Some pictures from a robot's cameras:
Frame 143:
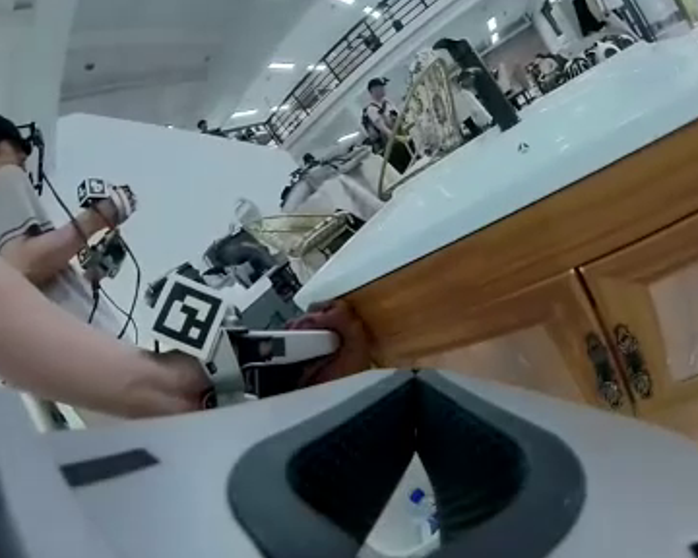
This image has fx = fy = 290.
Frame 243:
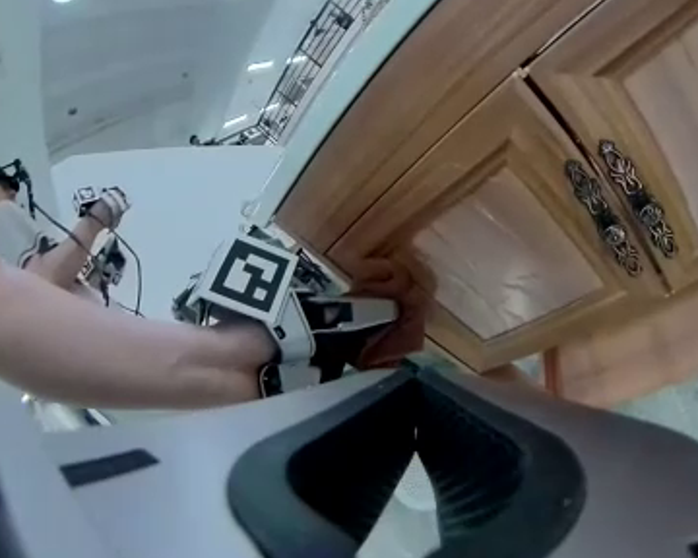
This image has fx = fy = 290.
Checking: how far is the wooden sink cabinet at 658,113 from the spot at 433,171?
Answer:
18.8 centimetres
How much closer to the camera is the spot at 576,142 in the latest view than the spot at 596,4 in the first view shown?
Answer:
191.4 centimetres
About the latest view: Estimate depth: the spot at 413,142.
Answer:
21.3 centimetres
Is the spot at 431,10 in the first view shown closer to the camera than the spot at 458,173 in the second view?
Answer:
no
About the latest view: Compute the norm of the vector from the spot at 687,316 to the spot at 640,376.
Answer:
14.0 centimetres
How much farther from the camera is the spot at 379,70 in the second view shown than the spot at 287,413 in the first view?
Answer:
10.2 centimetres
